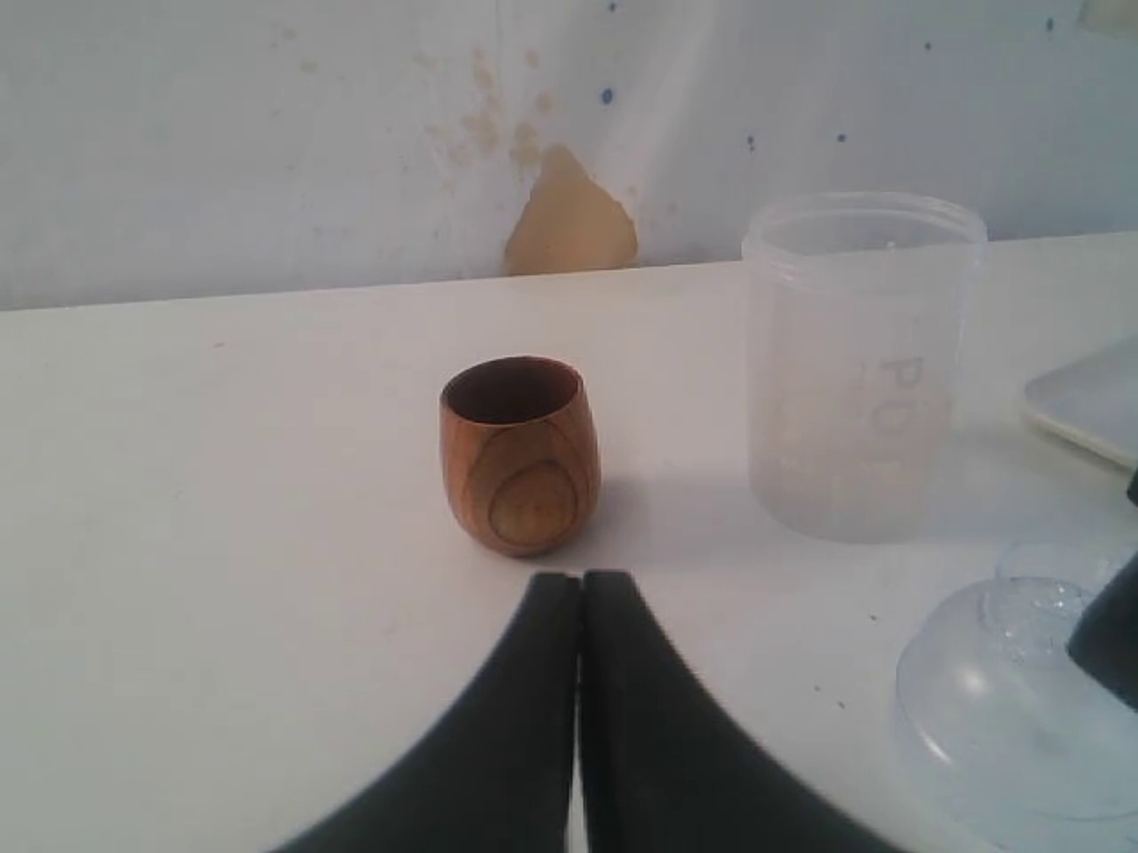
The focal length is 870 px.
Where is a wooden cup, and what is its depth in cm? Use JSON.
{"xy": [518, 454], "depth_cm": 37.2}
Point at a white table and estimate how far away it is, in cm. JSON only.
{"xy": [216, 534], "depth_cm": 44.0}
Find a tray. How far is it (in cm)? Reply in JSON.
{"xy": [1087, 395], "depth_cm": 48.4}
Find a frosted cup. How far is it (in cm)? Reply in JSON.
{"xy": [859, 365], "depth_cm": 36.0}
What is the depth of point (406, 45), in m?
0.651
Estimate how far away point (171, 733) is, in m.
0.334
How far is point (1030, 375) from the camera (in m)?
0.522
